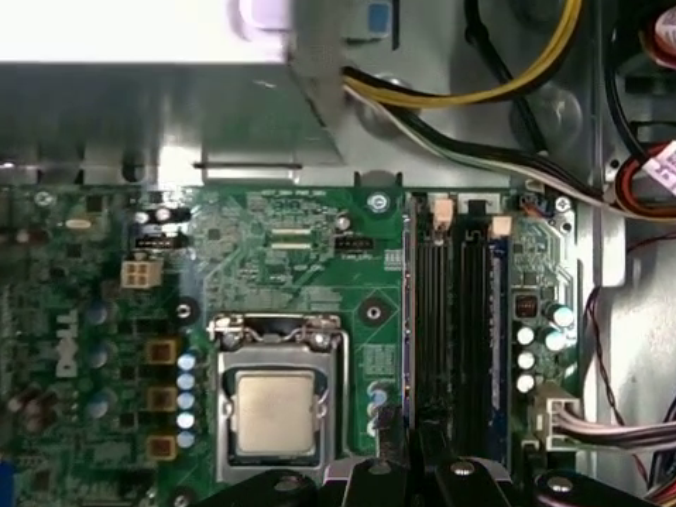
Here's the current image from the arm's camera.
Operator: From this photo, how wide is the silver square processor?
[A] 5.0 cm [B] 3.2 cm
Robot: [B]
